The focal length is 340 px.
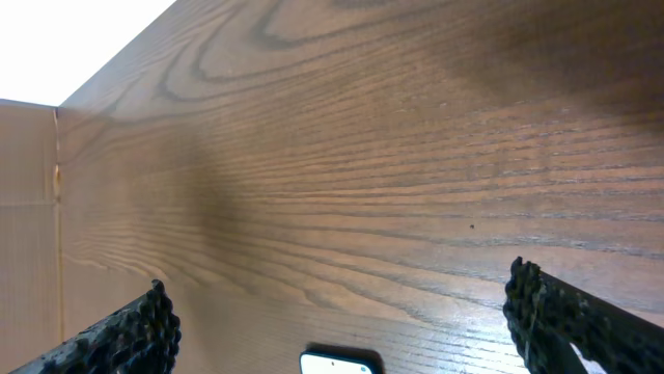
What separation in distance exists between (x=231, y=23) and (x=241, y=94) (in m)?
0.077

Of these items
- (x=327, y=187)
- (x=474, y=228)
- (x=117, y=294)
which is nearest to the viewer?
(x=474, y=228)

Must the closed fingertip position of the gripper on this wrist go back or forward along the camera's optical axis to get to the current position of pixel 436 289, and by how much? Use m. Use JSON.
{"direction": "forward", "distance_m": 0.116}

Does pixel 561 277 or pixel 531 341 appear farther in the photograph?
pixel 561 277

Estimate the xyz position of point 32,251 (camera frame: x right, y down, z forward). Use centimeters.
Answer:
(-63.3, 14.2, 71.2)

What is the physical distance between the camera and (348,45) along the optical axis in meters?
0.253

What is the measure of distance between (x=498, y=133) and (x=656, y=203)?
0.074m

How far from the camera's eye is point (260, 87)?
12.37 inches

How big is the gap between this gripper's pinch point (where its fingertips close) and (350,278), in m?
0.162

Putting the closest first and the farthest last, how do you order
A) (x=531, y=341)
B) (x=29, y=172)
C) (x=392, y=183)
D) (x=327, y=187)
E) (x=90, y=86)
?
(x=531, y=341), (x=392, y=183), (x=327, y=187), (x=90, y=86), (x=29, y=172)

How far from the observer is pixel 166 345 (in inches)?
3.68

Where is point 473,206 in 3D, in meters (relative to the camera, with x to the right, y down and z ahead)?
(0.085, 0.012, 0.197)

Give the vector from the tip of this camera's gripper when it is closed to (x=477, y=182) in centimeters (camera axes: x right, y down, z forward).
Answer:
(8.7, -3.7, 10.1)

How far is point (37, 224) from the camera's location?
72.1cm

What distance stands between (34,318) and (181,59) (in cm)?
69.2

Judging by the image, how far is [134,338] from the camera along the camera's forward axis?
7.9 centimetres

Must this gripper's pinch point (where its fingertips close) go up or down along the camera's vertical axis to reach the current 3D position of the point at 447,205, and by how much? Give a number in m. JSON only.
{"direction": "up", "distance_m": 0.023}

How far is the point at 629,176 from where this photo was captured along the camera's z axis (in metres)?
0.154

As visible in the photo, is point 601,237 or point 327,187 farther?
point 327,187

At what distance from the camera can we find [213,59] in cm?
36.3

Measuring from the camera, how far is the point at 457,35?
202 mm

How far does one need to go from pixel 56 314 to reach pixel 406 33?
915 millimetres

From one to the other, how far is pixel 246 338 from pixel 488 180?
26.9cm

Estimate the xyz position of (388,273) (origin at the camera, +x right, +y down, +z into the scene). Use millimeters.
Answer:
(41, 61, 232)

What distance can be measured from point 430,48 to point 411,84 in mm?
24

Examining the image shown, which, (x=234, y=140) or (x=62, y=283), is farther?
(x=62, y=283)

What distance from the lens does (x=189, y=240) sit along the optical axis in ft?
1.301
